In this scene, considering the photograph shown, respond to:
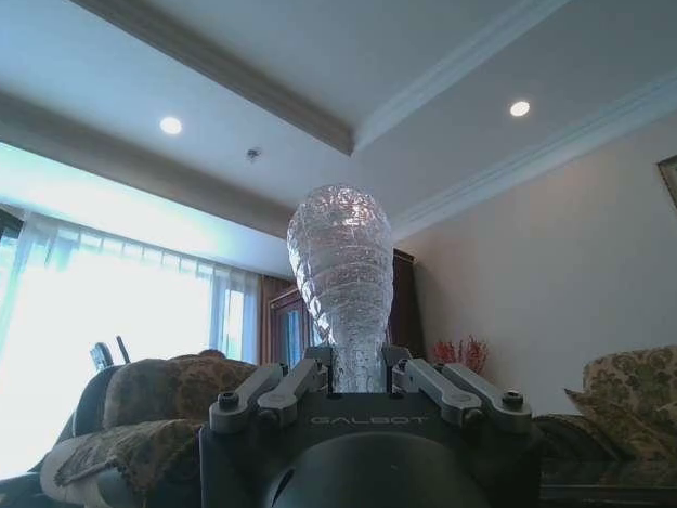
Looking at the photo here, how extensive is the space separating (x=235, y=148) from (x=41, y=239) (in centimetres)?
173.7

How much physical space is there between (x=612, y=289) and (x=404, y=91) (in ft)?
5.73

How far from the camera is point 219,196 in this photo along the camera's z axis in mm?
3358

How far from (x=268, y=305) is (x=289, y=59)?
8.598 ft

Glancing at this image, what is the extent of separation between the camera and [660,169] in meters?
2.47

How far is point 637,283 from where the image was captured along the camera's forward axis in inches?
95.42

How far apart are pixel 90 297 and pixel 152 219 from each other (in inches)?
31.68

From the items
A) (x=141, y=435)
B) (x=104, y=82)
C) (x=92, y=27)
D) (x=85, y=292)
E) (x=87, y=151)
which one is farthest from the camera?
(x=85, y=292)

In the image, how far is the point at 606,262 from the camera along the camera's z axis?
2.57 metres

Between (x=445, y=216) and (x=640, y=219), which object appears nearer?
(x=640, y=219)

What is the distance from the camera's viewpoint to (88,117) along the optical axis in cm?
262.2

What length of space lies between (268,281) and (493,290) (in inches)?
94.34

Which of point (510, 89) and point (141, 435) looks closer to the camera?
point (141, 435)

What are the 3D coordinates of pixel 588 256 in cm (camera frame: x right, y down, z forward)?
(156.5, 1.4, 265.3)

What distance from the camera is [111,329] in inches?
132.57

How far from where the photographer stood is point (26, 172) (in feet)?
8.94

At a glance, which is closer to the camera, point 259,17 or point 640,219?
point 259,17

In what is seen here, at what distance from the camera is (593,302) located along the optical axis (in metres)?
2.56

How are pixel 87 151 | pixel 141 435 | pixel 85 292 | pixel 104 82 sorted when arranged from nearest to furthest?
pixel 141 435, pixel 104 82, pixel 87 151, pixel 85 292

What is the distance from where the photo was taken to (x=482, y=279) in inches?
124.09

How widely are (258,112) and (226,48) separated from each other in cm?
41.5

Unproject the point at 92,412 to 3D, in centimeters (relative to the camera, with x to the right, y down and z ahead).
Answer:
(-95.7, 61.6, 161.8)

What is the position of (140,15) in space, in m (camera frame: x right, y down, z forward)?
(-1.008, -1.214, 2.139)
